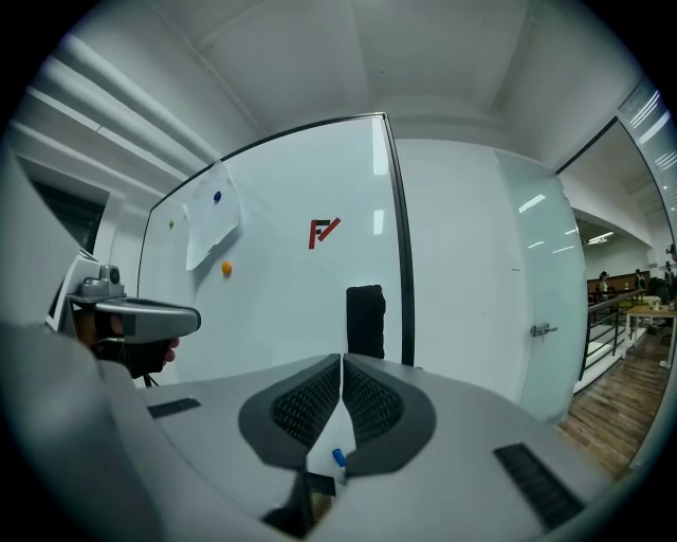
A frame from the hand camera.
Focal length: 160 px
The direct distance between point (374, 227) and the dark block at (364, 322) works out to 0.160 meters.
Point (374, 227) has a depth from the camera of 0.265 meters.
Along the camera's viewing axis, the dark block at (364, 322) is 0.247 meters out.
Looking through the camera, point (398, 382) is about 0.063 meters away.
